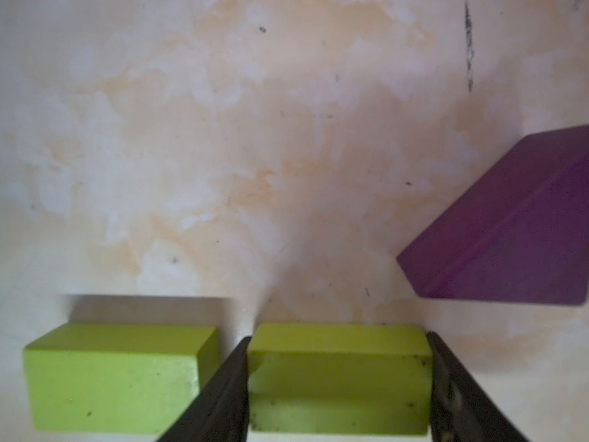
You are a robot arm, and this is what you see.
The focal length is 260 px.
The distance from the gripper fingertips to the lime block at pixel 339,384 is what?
14 mm

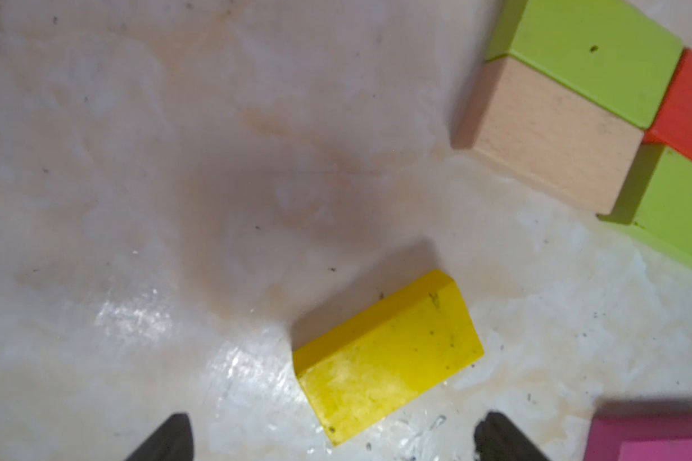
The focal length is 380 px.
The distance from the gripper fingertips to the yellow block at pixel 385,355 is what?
36 mm

